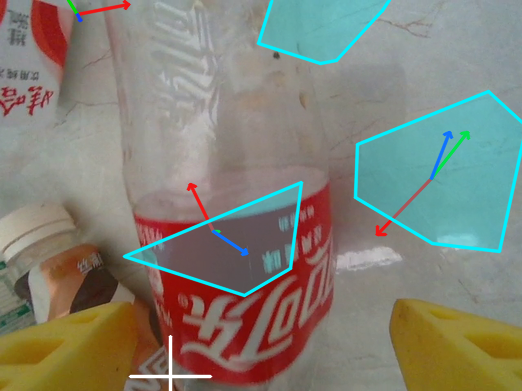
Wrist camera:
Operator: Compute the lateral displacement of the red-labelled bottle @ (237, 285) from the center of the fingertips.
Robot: 0.6 centimetres left
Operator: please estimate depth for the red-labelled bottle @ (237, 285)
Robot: 7.5 centimetres
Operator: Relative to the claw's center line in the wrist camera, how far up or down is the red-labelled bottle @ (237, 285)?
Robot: 2.0 centimetres up
